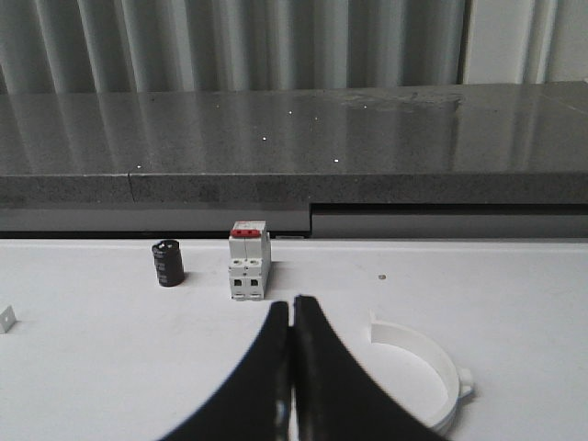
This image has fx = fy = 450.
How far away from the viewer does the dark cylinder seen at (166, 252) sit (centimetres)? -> 49.6 cm.
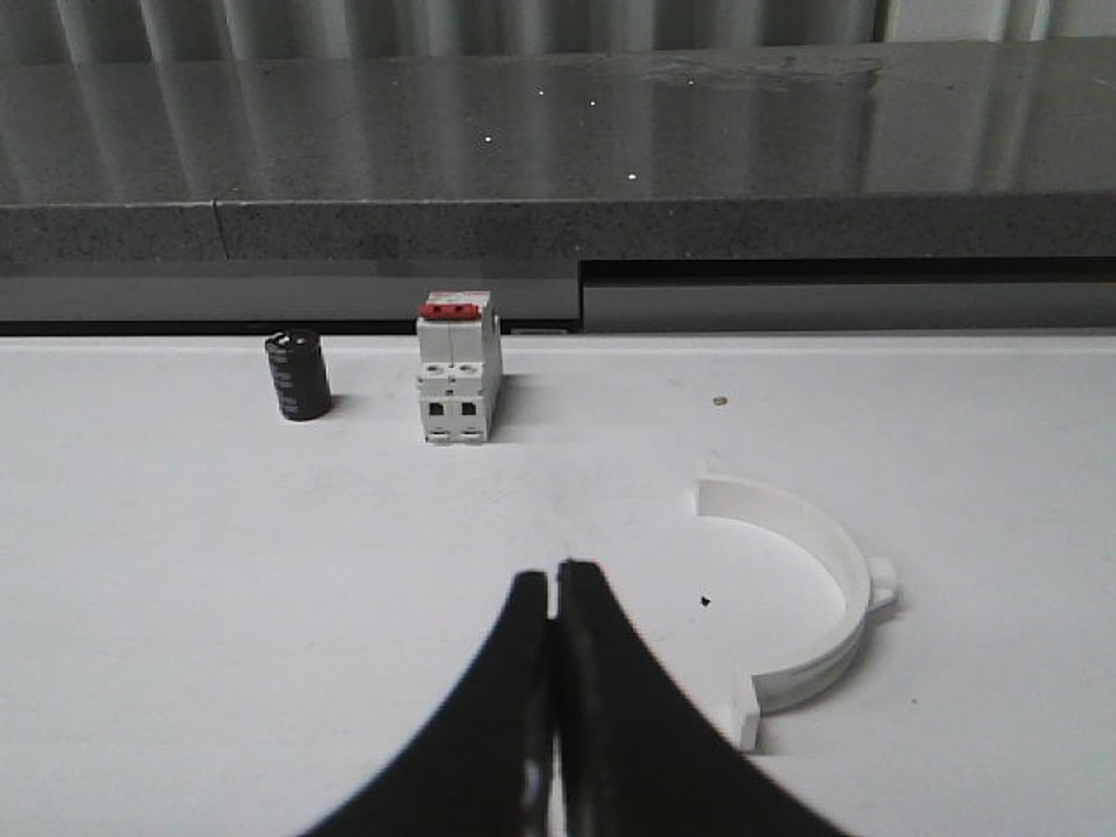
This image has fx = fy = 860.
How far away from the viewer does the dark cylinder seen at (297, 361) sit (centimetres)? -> 47.9 cm.
